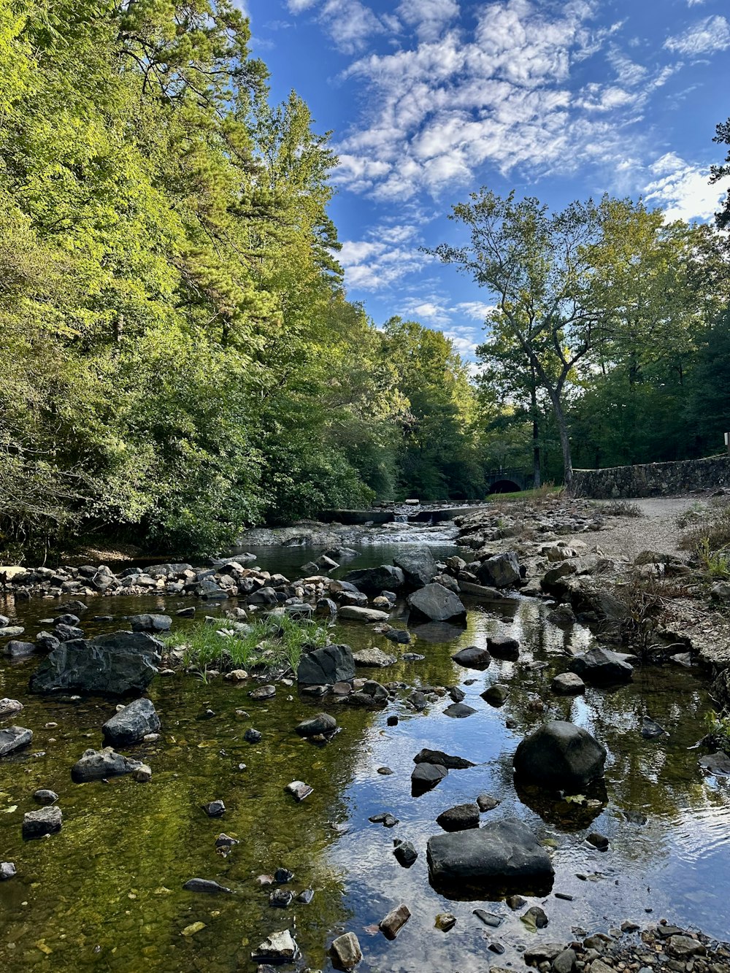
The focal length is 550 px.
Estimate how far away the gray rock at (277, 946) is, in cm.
216.4
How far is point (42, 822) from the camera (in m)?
2.969
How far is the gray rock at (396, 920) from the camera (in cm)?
237.1
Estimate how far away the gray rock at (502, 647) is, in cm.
650.0
